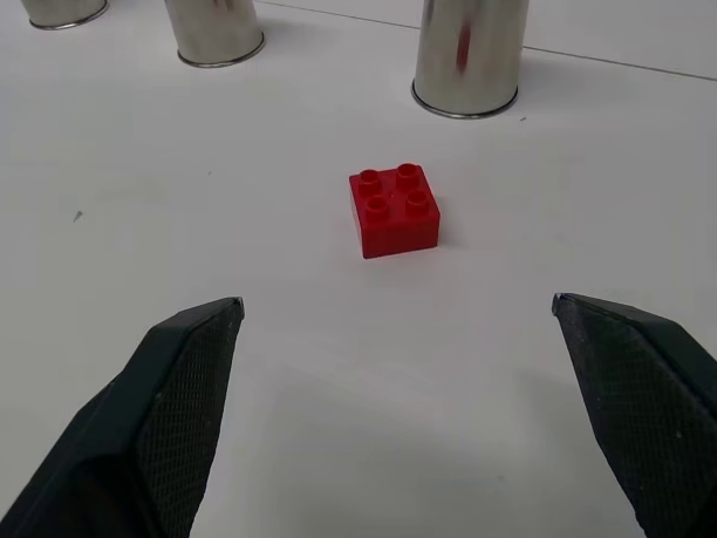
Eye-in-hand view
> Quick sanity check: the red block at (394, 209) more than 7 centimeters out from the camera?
yes
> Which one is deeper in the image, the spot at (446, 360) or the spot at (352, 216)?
spot at (352, 216)
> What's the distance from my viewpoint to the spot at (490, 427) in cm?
12.6
